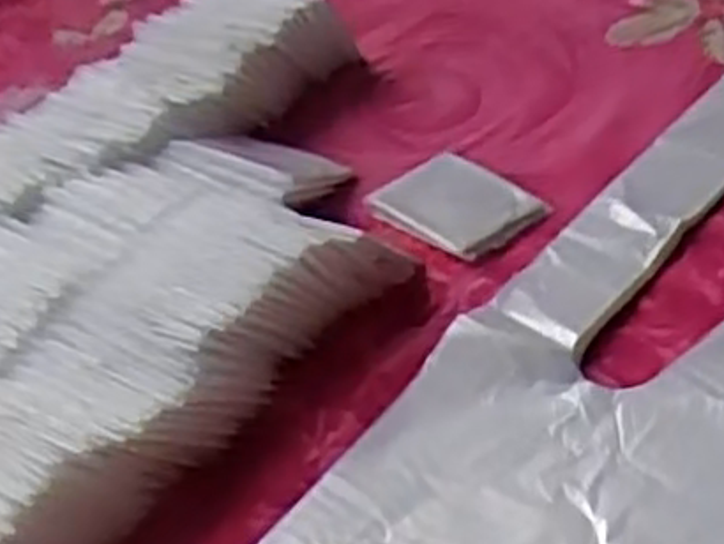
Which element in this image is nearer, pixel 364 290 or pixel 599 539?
pixel 599 539

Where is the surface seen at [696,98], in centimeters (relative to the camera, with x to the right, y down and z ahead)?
(19.6, -10.2, 68.7)

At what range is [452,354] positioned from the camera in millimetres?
533

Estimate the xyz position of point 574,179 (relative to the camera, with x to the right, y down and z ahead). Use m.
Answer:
(0.117, -0.051, 0.644)

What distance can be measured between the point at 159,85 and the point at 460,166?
177mm

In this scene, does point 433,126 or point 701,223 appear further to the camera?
point 433,126

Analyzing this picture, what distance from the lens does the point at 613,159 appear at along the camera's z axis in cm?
64.9

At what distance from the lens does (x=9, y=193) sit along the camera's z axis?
0.64m

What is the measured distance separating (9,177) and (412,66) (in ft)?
0.87

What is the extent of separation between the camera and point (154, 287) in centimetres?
55.3

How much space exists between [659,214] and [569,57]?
18.6 centimetres

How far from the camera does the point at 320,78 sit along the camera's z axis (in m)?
0.76

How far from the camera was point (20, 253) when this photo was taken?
59.3cm

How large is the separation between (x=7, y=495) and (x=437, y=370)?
0.19 metres

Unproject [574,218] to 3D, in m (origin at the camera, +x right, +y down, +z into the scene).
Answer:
(0.111, -0.028, 0.611)

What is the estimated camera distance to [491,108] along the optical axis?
0.71m

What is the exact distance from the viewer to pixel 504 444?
50.1 cm

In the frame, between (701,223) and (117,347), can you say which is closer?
(117,347)

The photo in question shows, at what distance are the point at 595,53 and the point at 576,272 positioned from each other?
224mm

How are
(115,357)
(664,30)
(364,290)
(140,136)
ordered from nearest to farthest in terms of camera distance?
(115,357), (364,290), (140,136), (664,30)

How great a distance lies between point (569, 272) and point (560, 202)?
0.07m

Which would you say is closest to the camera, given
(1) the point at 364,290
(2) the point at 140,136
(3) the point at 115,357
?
(3) the point at 115,357

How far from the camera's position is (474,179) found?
647mm
